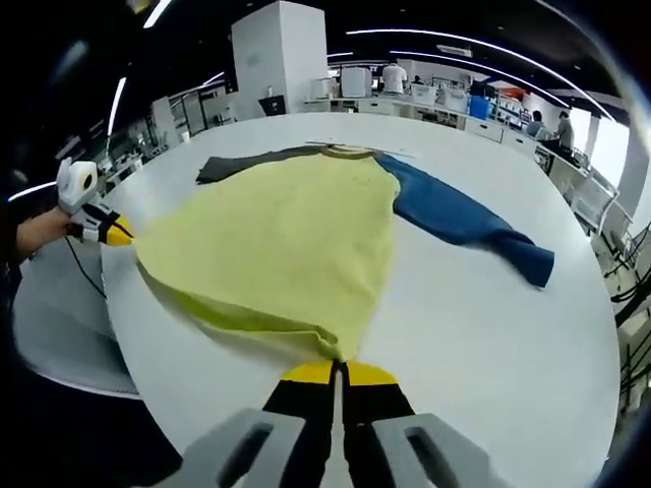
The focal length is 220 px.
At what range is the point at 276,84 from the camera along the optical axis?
197.6 centimetres

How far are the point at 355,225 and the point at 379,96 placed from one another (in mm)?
2669

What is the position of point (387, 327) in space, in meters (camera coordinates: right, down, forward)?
(0.038, 0.050, 0.151)

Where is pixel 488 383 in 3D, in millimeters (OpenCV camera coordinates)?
(112, 90, 108)

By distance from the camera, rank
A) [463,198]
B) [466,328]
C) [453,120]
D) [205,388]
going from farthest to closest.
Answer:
[453,120], [463,198], [466,328], [205,388]

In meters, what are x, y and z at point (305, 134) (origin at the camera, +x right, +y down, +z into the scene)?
(-0.094, -0.393, 0.578)

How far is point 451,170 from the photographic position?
0.354m

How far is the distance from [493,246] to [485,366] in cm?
14.9

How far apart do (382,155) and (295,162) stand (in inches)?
6.82

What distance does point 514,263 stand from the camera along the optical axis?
0.182 metres

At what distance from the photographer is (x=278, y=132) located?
25.71 inches

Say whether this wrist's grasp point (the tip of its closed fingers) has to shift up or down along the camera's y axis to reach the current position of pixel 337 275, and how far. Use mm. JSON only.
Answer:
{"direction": "up", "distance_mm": 44}

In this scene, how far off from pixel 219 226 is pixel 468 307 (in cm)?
29.4

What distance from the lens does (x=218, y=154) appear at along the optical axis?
1.852 feet

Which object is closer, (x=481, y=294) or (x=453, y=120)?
(x=481, y=294)

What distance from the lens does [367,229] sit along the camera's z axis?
0.223 meters

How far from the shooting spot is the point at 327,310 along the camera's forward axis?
0.513 feet

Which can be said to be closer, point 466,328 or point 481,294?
point 466,328

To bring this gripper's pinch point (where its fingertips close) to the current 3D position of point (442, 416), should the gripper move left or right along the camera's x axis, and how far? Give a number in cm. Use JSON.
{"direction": "right", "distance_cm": 5.9}

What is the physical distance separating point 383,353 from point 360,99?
244.4 cm

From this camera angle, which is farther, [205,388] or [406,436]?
[205,388]

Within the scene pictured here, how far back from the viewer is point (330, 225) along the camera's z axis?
23.2 cm

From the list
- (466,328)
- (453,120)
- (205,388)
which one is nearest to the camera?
(205,388)

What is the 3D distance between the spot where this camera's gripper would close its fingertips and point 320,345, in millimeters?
23

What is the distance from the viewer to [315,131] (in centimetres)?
60.5

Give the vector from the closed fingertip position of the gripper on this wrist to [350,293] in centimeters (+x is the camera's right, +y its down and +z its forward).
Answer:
(0.0, -3.0, 4.0)

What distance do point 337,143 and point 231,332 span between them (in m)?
0.479
